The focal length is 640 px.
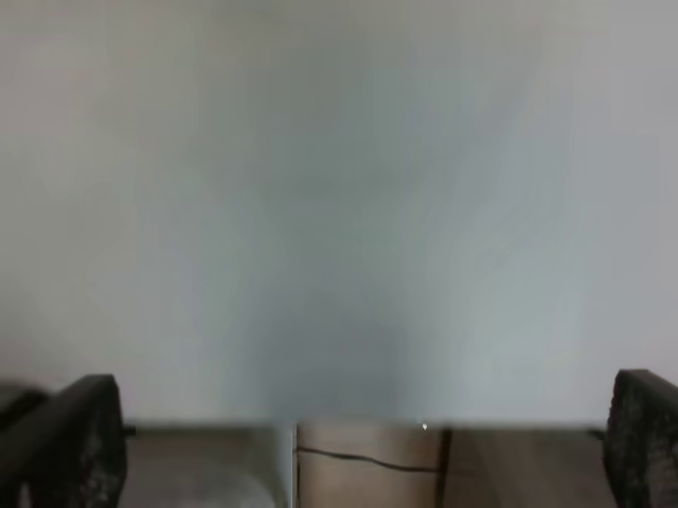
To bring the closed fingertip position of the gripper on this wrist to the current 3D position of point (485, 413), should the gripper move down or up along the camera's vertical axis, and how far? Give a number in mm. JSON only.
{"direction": "down", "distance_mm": 52}

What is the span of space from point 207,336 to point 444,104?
0.165 meters

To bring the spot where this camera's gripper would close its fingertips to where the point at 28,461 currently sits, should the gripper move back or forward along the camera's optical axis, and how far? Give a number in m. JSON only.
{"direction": "back", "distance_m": 0.025}

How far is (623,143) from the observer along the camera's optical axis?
0.315 m

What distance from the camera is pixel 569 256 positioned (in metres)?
0.323

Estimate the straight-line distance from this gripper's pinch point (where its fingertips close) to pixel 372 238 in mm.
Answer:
205

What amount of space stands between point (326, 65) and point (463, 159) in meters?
0.080

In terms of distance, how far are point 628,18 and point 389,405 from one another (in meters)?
0.222

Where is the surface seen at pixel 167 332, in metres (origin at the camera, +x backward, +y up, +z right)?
(-0.328, -0.039, -0.088)

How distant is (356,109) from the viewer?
0.312 m

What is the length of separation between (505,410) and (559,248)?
0.288ft

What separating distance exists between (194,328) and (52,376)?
0.077m

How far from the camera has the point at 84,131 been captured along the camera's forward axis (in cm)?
31.4

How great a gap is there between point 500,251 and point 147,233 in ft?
0.575

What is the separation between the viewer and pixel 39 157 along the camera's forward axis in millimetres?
316

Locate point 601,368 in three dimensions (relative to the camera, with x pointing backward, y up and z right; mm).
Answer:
(-332, -58, 132)

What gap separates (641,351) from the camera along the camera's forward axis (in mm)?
331

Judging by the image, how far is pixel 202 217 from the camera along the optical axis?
0.319 m

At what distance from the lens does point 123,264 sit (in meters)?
0.322

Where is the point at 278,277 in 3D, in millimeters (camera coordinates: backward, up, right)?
(-324, -12, -32)

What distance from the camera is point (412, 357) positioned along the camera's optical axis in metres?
0.331

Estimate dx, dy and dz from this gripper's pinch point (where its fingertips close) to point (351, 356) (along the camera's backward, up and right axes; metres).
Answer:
(-0.211, -0.022, 0.003)
